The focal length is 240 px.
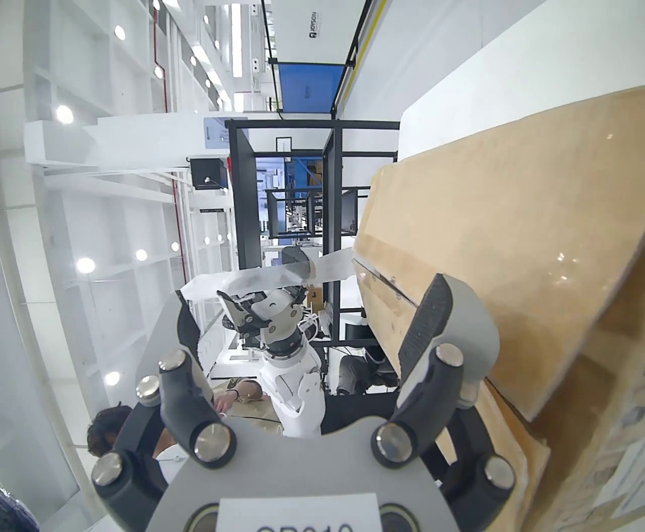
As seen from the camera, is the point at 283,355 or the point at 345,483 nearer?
the point at 345,483

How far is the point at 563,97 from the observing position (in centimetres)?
22.2

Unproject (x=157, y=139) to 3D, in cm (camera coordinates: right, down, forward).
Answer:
(-224.6, -173.3, 321.9)

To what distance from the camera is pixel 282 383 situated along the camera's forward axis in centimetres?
38.5

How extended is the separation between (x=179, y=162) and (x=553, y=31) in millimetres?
3966

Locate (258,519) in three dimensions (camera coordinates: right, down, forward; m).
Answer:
(-0.014, 0.057, 0.052)

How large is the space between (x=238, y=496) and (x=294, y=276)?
28.8 centimetres

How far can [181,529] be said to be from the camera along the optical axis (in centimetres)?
5.0

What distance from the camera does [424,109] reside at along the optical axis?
19.75 inches

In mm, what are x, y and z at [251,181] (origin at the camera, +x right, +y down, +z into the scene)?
(-272, -324, 949)

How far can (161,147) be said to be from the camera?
3.250 meters

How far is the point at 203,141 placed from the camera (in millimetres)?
3184

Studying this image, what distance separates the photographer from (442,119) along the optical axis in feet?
1.449

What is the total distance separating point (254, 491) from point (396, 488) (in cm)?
3.4

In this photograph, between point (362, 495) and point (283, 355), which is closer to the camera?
point (362, 495)

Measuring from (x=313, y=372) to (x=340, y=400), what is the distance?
0.543 metres

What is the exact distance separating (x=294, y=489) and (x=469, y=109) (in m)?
0.496

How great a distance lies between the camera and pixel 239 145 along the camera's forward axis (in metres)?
0.778

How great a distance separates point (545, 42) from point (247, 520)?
436 millimetres

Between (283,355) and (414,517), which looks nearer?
(414,517)

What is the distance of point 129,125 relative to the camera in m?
3.196
